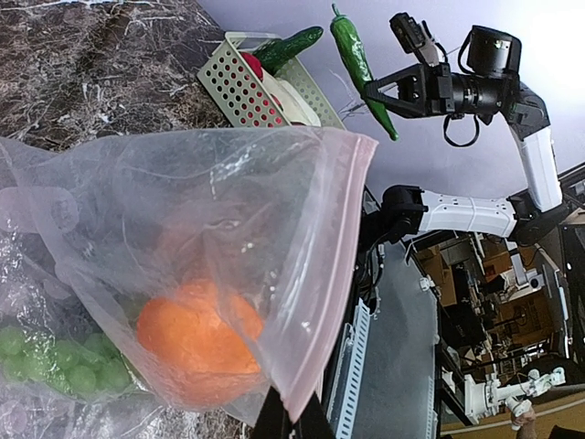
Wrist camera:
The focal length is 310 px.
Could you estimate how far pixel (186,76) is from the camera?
approximately 41.0 centimetres
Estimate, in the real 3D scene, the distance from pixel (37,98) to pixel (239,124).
approximately 27.8 centimetres
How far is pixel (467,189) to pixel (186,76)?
approximately 69.7 centimetres
